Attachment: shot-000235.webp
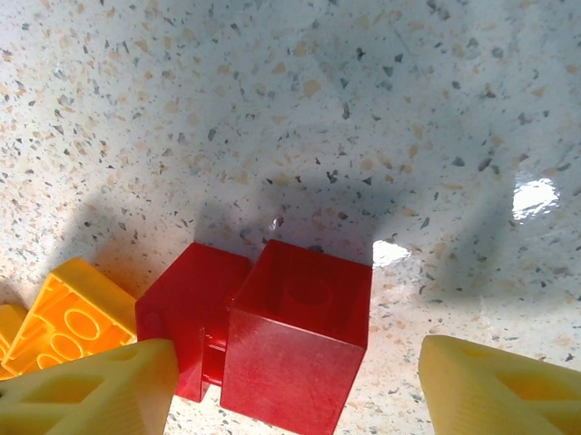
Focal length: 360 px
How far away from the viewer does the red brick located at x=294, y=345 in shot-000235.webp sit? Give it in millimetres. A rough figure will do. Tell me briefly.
Approximately 81 mm.
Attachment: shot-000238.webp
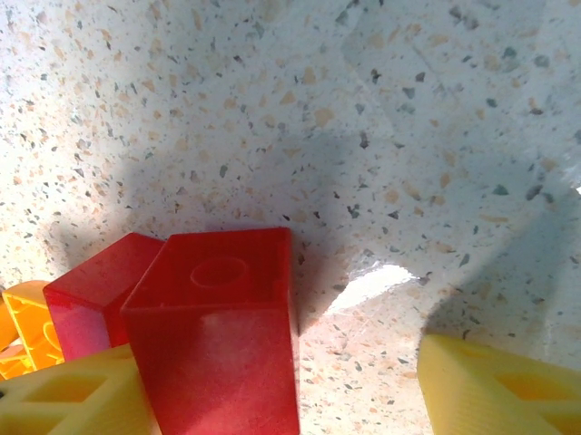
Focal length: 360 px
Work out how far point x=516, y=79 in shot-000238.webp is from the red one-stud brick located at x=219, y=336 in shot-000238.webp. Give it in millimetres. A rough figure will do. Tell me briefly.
Straight line: 72 mm.
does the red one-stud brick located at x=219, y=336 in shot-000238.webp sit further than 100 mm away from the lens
nope
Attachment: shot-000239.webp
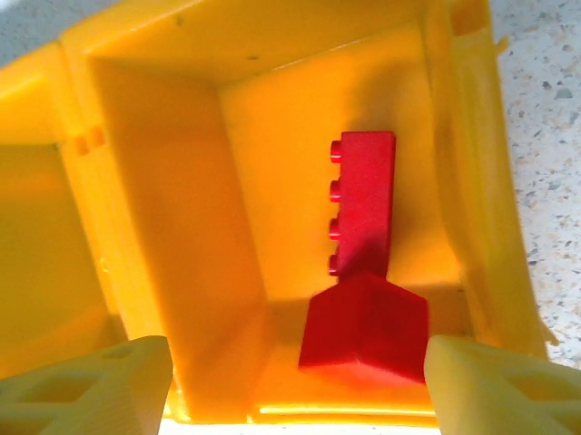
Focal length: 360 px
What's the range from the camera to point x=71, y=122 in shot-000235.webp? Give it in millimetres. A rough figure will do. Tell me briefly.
Around 105 mm.
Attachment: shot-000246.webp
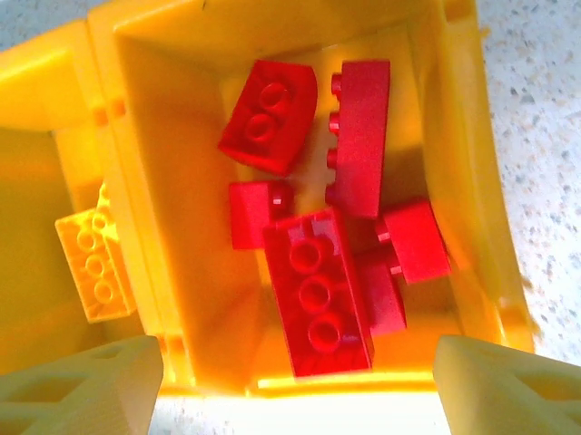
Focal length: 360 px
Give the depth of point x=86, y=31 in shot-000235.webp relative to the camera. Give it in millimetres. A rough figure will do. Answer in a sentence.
It's about 92 mm away.
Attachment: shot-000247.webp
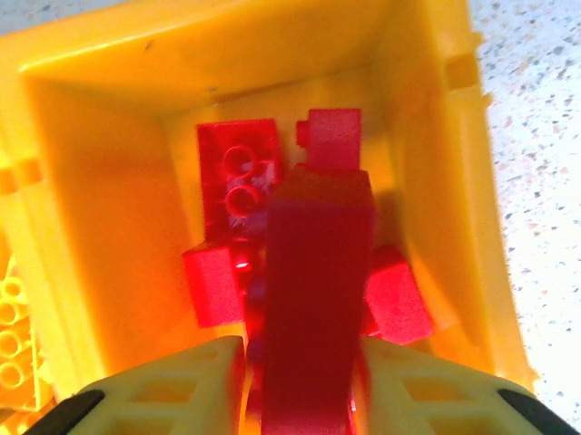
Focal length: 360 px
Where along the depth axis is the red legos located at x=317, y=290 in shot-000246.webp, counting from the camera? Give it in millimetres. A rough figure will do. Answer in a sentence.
It's roughly 142 mm from the lens.
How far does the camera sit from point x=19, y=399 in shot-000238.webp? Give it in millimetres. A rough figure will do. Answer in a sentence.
That's 61 mm.
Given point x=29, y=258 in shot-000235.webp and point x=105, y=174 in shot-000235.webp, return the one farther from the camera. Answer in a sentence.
Point x=29, y=258 in shot-000235.webp lies farther out.
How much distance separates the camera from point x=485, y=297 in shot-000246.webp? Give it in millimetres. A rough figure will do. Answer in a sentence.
I'd estimate 106 mm.
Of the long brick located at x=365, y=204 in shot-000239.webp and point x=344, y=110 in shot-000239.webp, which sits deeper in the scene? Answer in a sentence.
I'd go with point x=344, y=110 in shot-000239.webp.
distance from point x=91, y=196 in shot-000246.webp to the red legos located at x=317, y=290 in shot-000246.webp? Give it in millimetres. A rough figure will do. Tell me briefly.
Around 169 mm, point to point.
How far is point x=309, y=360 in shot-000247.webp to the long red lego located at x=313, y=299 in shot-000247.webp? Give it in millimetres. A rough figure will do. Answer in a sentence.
I get 15 mm.
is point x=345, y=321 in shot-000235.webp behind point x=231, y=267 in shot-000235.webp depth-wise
nope
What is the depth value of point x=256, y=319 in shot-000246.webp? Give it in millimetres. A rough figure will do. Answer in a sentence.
Point x=256, y=319 in shot-000246.webp sits about 188 mm away.
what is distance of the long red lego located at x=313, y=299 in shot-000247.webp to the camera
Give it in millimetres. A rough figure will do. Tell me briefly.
Approximately 69 mm.
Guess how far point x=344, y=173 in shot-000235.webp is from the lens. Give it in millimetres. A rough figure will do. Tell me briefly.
93 mm, roughly.
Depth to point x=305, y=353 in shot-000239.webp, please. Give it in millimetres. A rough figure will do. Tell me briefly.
129 mm.
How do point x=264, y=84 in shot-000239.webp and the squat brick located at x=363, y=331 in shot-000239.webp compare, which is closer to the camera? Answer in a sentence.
The squat brick located at x=363, y=331 in shot-000239.webp is closer.
